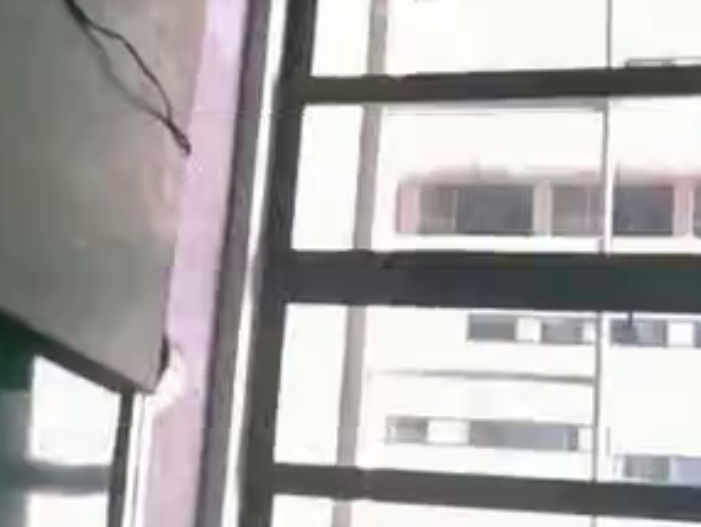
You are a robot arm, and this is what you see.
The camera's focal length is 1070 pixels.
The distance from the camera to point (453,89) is 10.3 feet.
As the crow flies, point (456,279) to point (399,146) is 1.5 feet.
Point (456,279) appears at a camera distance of 9.7 feet.
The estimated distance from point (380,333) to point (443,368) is 0.7 feet.
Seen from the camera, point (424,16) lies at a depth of 10.8 feet.
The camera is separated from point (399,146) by 10.3 feet.
